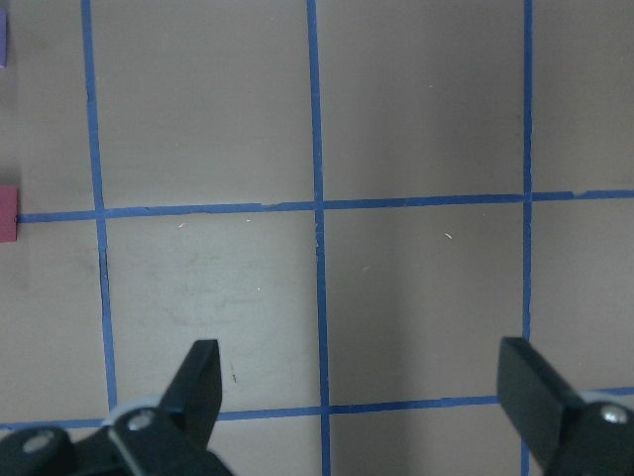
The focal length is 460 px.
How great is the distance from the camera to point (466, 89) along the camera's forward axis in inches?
20.36

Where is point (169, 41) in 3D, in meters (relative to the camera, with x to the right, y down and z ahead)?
(-0.167, -0.210, 0.496)

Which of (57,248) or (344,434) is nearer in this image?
(57,248)

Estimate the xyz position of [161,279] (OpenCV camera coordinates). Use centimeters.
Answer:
(-18.2, 4.7, 51.6)

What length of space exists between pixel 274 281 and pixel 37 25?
0.37 metres

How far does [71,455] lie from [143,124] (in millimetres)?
463

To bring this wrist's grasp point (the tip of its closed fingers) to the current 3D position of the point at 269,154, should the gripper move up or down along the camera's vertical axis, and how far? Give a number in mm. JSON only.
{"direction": "up", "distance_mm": 130}

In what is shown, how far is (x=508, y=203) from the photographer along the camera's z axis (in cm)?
53.0

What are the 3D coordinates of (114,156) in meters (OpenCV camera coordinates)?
(-0.229, -0.087, 0.502)

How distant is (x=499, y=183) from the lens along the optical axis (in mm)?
528

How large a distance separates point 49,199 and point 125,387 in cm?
22.4

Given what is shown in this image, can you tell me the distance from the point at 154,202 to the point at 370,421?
35.2cm

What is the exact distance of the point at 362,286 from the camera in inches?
20.81

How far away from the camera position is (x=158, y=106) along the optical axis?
50.1 centimetres

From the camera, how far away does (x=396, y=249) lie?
52.7 cm

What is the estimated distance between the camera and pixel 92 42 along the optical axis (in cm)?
49.2

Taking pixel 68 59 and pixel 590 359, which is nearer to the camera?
pixel 68 59

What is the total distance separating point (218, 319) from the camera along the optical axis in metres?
0.52

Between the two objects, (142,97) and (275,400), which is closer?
(142,97)

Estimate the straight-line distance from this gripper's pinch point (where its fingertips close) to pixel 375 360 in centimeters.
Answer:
39.4

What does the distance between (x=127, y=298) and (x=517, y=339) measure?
18.49 inches

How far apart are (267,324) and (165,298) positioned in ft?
0.39

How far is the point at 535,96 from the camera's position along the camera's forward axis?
1.713 feet

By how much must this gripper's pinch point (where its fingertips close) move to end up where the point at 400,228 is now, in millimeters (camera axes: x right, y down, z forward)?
(74, -48, 366)

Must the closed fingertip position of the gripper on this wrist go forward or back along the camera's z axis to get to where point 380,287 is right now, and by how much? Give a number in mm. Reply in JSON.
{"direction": "forward", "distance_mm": 371}
